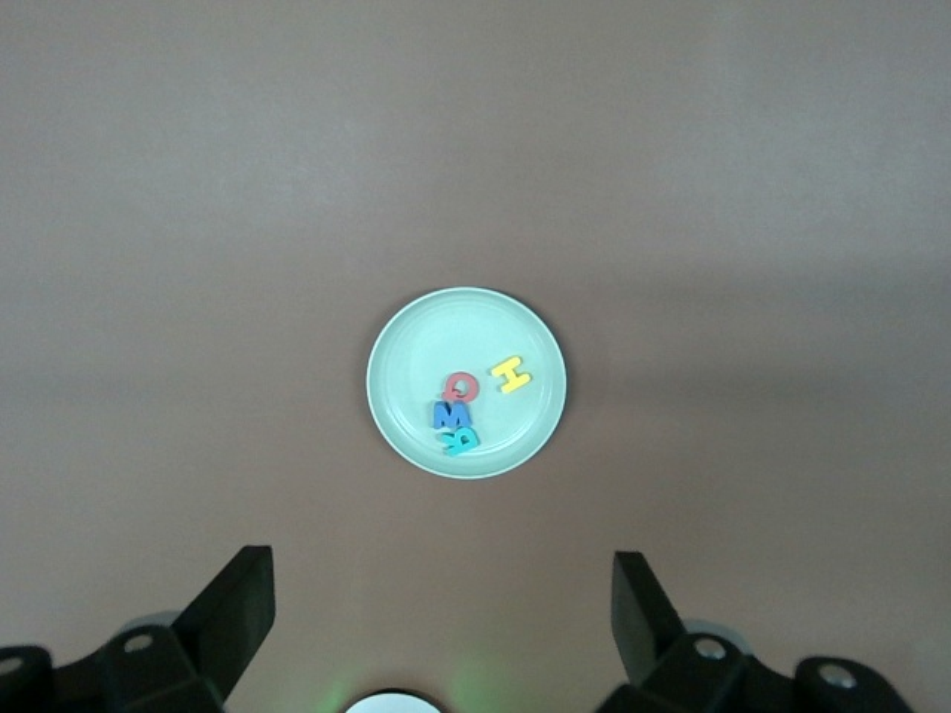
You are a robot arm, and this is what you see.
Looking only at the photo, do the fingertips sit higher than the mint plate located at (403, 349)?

No.

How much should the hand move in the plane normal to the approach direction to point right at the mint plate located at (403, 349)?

6.9 centimeters to the left; 3.8 centimeters up.

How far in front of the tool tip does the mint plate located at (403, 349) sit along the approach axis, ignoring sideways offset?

42.9 centimeters.

